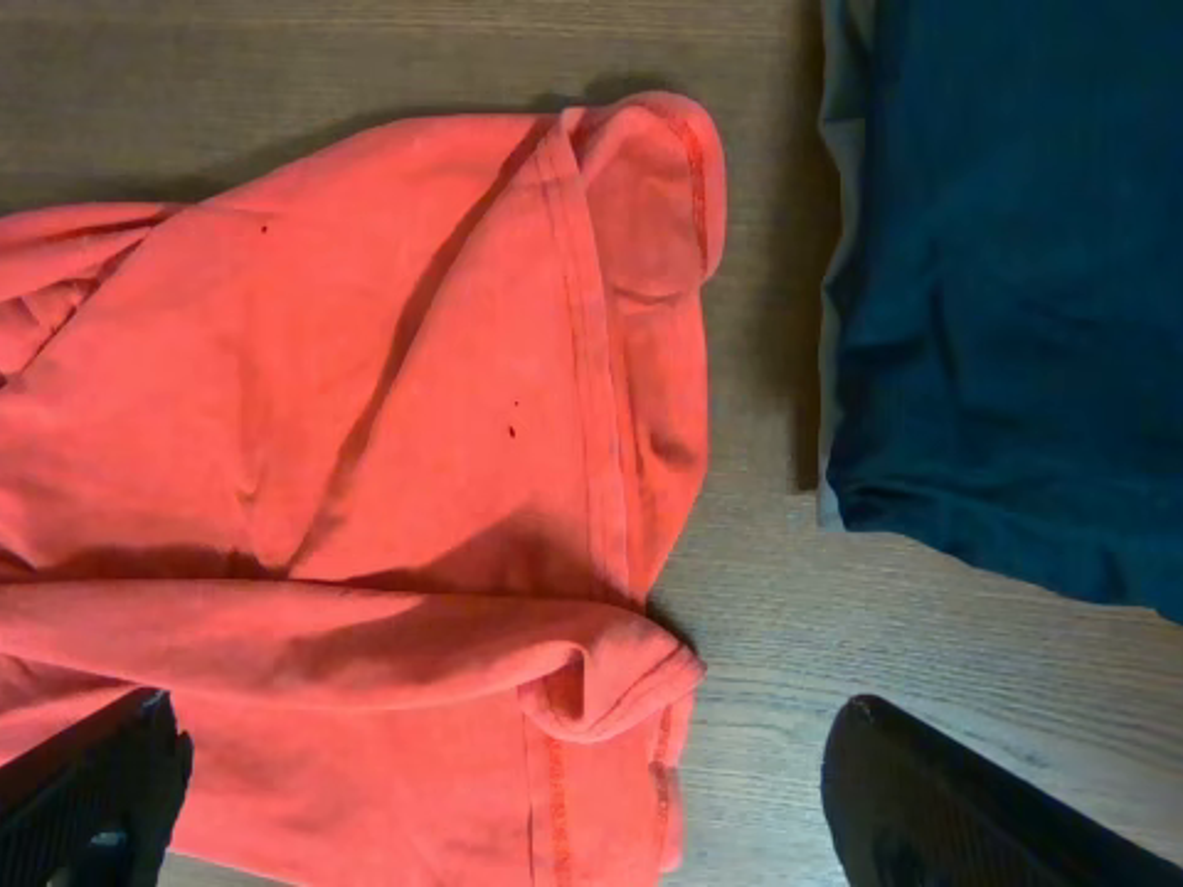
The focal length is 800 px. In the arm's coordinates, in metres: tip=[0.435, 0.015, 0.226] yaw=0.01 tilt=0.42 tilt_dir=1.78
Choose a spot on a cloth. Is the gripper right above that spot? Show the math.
Cloth: at (250, 452)
Going straight down, the gripper lands at: (557, 523)
Offset right in the image ~ -0.126 m
Offset up in the image ~ 0.026 m
Image right, in the arm's axes = (cos(yaw), sin(yaw)) = (cos(0.01), sin(0.01)) = (1.000, 0.010)
Image up, in the arm's axes = (-sin(yaw), cos(yaw)) = (-0.010, 1.000)
Move = offset right * image right + offset up * image up = -0.126 * (1.000, 0.010) + 0.026 * (-0.010, 1.000) = (-0.126, 0.025) m
Target = tip + move = (0.435, 0.015) + (-0.126, 0.025) = (0.309, 0.040) m
Distance to move = sqrt((-0.126)**2 + 0.025**2) = 0.128 m
Lined up (within 0.02 m)? 0.128 >= 0.02, so no
